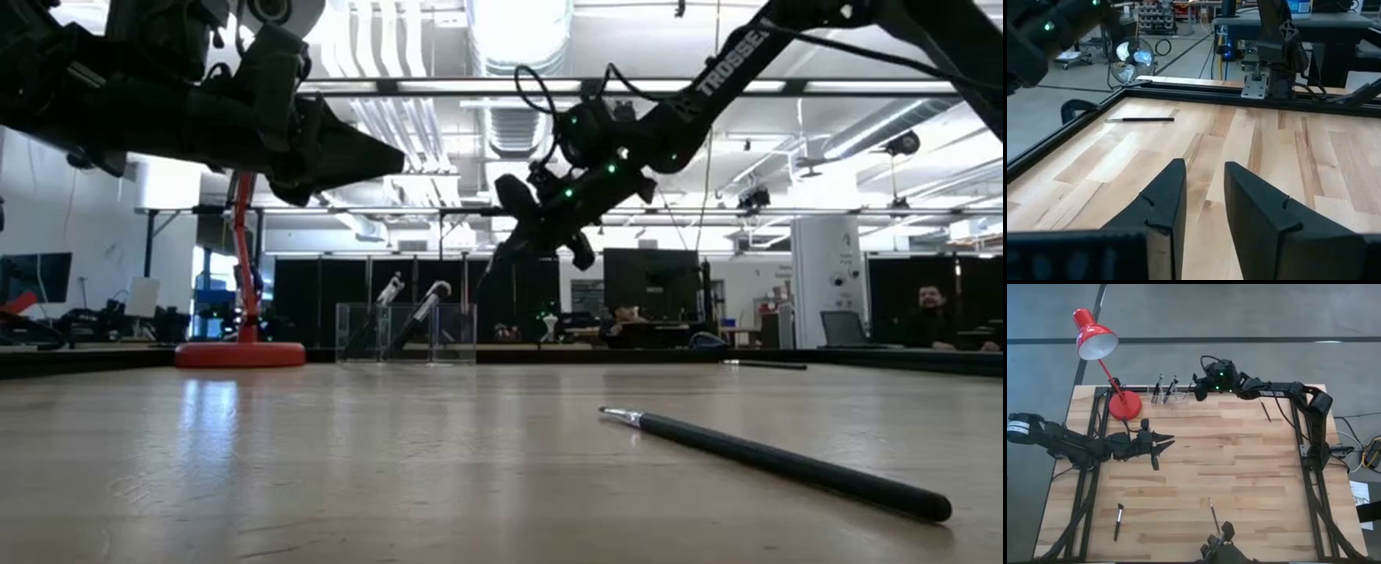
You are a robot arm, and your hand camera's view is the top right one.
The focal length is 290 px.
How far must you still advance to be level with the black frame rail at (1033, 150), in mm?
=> approx. 309mm
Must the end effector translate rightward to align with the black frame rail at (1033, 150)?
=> no
